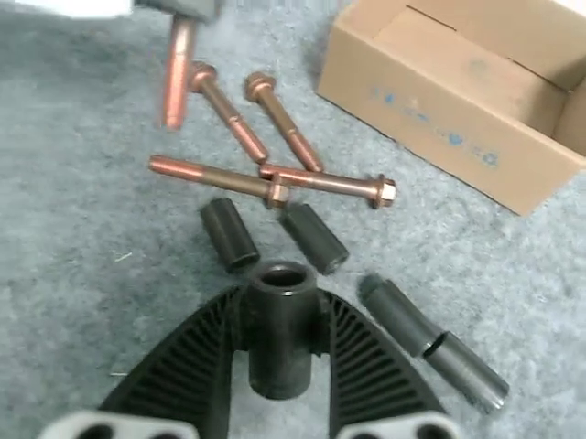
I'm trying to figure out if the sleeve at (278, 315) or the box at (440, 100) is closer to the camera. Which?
The sleeve
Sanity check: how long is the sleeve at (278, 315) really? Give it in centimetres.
4 centimetres
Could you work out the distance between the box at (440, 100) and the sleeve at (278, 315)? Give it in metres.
0.17 metres
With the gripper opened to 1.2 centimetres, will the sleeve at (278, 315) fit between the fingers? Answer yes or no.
No
